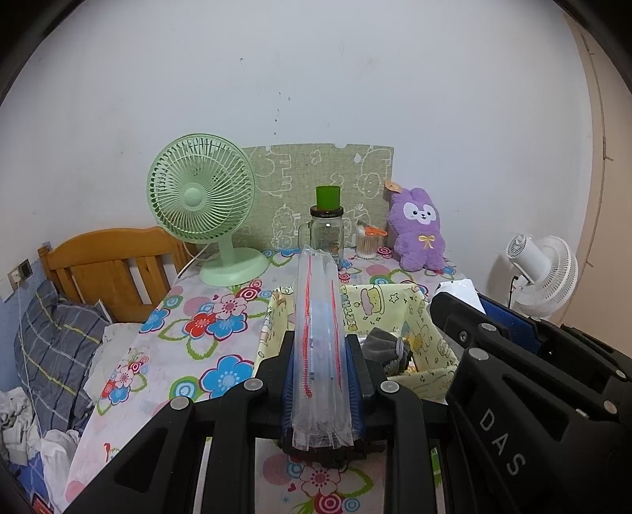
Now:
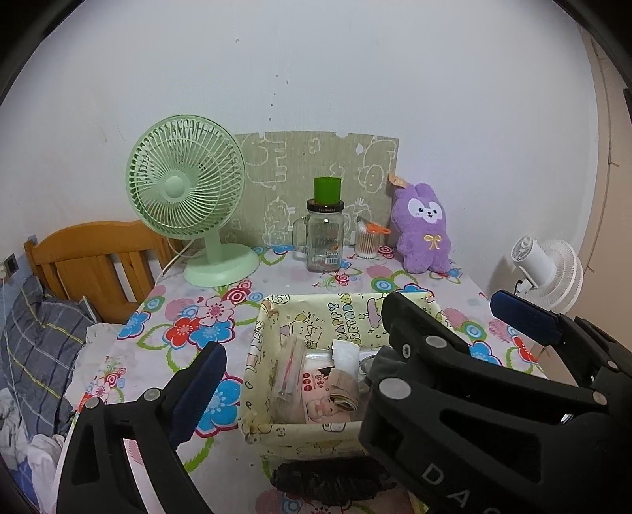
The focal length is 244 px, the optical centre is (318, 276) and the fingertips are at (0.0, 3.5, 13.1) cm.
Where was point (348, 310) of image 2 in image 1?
[345, 299]
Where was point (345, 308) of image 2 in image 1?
[342, 297]
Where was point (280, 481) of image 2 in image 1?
[286, 441]
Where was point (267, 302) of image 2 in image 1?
[276, 293]
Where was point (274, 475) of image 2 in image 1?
[283, 438]
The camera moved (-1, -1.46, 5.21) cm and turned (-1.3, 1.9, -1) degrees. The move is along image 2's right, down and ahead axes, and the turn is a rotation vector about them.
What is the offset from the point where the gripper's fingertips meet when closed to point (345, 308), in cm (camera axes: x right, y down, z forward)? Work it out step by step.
Same point in image 1: (342, 297)
Lens distortion: small
With the camera's turn undone = (342, 297) rotated by (1.3, -1.9, 1) degrees = (334, 292)
Shift in y = 292 - 308 = -16 px
Pixels from centre = 292 - 276 = 16 px
Depth = (focal length * move down - pixels from centre * move ahead) / shift = (244 * (-1.46) - 16 * 5.21) / (-16) = (-356.24 - 83.36) / (-16) = -439.6 / (-16) = 27.5 cm
Right of the camera = (x - centre x) * depth / focal length = (345 - 318) * 27.5 / 244 = 3.0 cm
Down from the camera = (y - centre y) * depth / focal length = (308 - 276) * 27.5 / 244 = 3.6 cm
Offset = (right, down, depth) - fingertips = (3.0, 3.6, 27.5) - (0.0, 3.5, 13.1) = (3.0, 0.1, 14.4) cm
Would closing now pinch that exact spot? no
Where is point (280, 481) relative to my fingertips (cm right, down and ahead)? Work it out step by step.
Same point in image 1: (286, 441)
Lens distortion: too large to triangulate
Depth: about 14.6 cm
Right of the camera: about -3.1 cm
Down from the camera: about 16.9 cm
Offset = (right, down, depth) - fingertips = (-3.1, 16.9, 14.6) - (0.0, 3.5, 13.1) = (-3.1, 13.4, 1.5) cm
Would closing now pinch that exact spot? no
